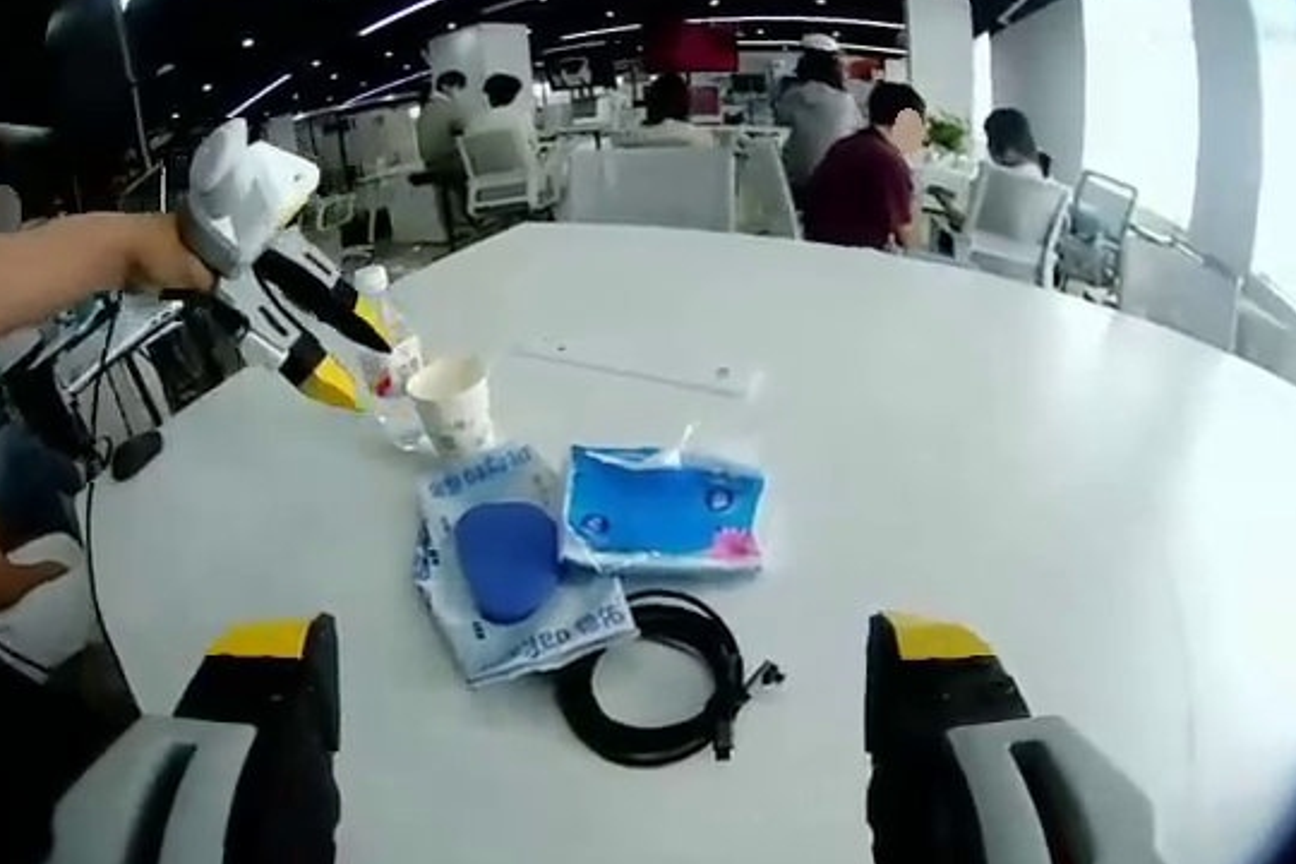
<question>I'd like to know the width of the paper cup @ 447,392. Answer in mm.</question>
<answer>60 mm</answer>
